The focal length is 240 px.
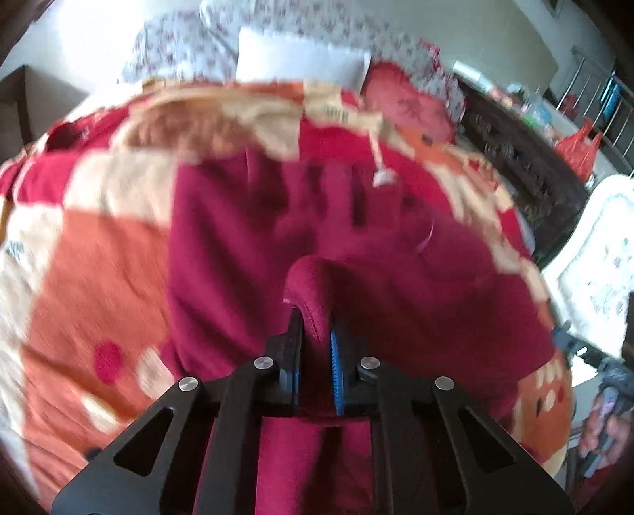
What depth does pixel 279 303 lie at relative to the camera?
5.87 inches

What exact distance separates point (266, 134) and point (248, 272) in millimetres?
227

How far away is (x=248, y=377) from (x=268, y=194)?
144 mm

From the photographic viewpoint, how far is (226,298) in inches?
5.45

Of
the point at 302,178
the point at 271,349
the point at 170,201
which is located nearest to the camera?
the point at 271,349

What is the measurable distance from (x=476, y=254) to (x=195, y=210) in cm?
28.0

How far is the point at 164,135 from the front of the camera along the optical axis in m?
0.22

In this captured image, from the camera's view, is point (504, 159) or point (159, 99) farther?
point (504, 159)

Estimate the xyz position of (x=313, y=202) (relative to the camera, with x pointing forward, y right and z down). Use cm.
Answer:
(18.8, 0.0, -4.4)

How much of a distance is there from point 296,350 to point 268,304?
0.220ft

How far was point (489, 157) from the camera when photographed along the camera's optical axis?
889mm

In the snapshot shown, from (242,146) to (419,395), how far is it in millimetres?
303

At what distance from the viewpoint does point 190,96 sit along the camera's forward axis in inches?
9.48

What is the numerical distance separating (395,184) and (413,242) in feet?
0.22

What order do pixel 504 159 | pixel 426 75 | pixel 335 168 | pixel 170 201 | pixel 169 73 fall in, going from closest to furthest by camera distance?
pixel 170 201 → pixel 335 168 → pixel 169 73 → pixel 426 75 → pixel 504 159

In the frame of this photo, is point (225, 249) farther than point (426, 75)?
No

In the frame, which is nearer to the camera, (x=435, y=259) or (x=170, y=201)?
(x=170, y=201)

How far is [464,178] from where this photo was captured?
45.6 cm

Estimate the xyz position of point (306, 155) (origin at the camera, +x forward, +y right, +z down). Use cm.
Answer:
(31.9, -1.0, -14.4)

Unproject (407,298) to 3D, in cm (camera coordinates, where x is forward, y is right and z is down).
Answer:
(16.5, 6.7, 2.8)

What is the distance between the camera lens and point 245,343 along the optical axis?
136mm

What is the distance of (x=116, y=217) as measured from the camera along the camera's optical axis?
0.15 m

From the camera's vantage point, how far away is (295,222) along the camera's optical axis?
17.3cm
